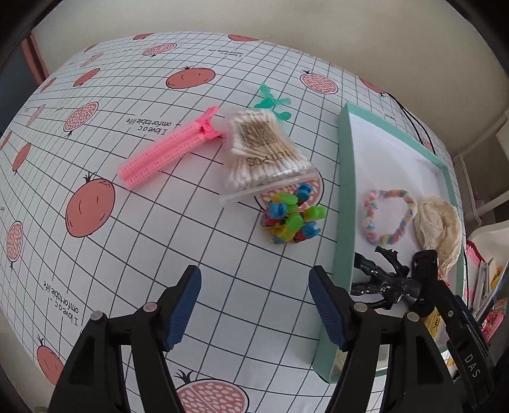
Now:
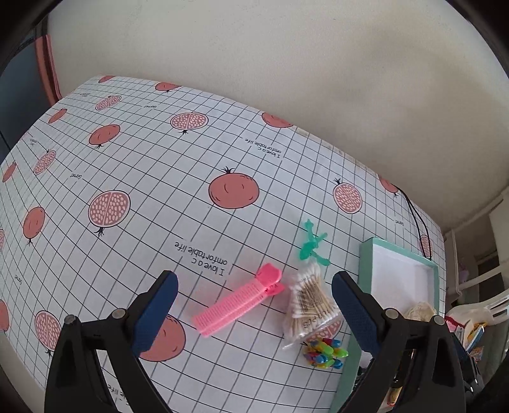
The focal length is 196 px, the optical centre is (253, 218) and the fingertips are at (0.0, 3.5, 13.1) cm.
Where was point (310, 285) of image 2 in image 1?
[258, 122]
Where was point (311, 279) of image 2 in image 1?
[259, 117]
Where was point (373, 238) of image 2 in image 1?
[348, 106]
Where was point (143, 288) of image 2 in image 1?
[91, 162]
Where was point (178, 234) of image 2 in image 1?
[131, 113]
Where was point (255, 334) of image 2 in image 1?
[192, 191]
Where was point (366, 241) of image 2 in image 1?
[341, 112]
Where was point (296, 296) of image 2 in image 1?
[236, 129]
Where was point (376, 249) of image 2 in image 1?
[356, 121]
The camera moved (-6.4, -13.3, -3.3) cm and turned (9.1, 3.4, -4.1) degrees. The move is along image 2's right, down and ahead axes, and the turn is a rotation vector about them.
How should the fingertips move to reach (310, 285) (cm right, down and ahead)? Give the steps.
Match in image 1: (258, 122)
Lens distortion: too large to triangulate
Depth ≈ 20.2 cm
Right of the camera ≈ 6.4 cm
Down from the camera ≈ 7.5 cm
Offset = (right, down, depth) - fingertips = (6.4, 7.5, 20.2) - (0.0, 3.5, 13.1) = (6.4, 4.0, 7.1) cm
If I closed now, would that point be between the fingertips? no
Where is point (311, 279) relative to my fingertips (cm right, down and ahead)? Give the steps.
Match in image 1: (259, 117)
Lens distortion: too large to triangulate
Depth ≈ 20.5 cm
Right of the camera ≈ 6.5 cm
Down from the camera ≈ 6.9 cm
Offset = (right, down, depth) - fingertips = (6.5, 6.9, 20.5) - (0.0, 3.5, 13.1) = (6.5, 3.4, 7.4) cm
If I closed now, would that point be between the fingertips? no
